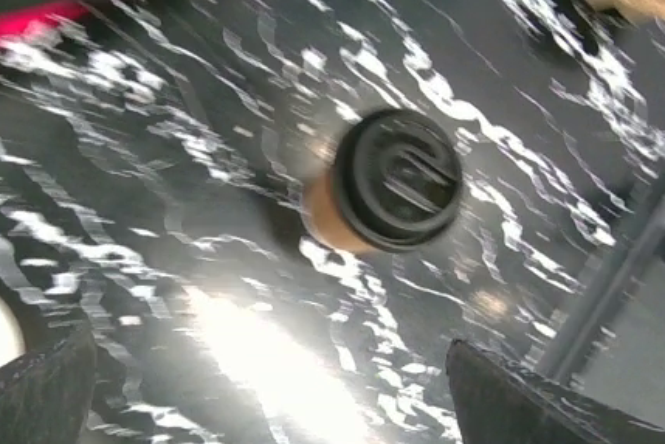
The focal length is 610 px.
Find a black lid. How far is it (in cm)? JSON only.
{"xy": [396, 169], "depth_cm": 35.2}
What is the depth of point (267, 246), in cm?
43.1
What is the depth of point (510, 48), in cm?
51.5
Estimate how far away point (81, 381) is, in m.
0.14
